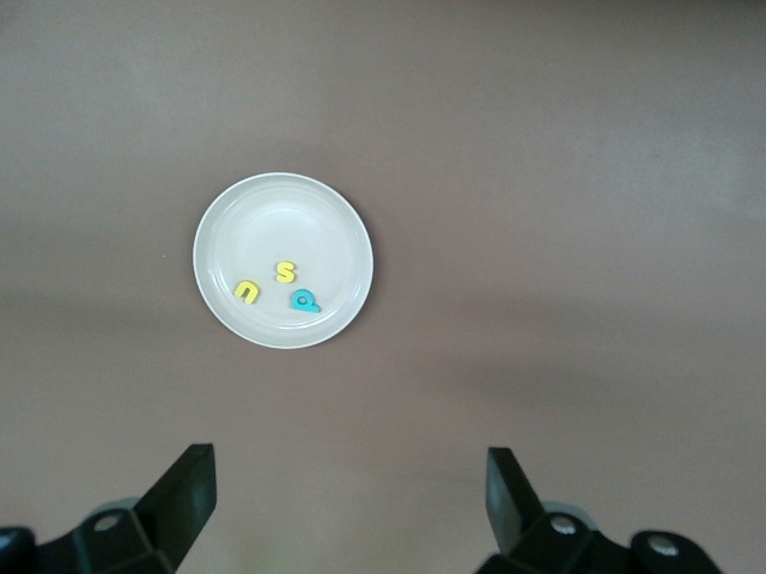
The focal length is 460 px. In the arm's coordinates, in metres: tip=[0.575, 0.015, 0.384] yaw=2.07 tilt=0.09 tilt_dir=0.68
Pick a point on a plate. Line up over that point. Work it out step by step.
Plate: pixel (283, 250)
Spot straight below the gripper: (368, 277)
Error right in the image ≈ -0.097 m
Error up in the image ≈ 0.029 m
Image right, in the arm's axes = (cos(yaw), sin(yaw)) = (cos(2.07), sin(2.07)) = (-0.479, 0.878)
Image up, in the arm's axes = (-sin(yaw), cos(yaw)) = (-0.878, -0.479)
Move = error right × image right + error up × image up = -0.097 × (-0.479, 0.878) + 0.029 × (-0.878, -0.479) = (0.021, -0.099) m
Goal = tip + move = (0.575, 0.015) + (0.021, -0.099) = (0.596, -0.084) m
Length of the move = √(0.021² + (-0.099)²) = 0.101 m
Lined up already (within 0.02 m)? 0.101 ≥ 0.02, so no
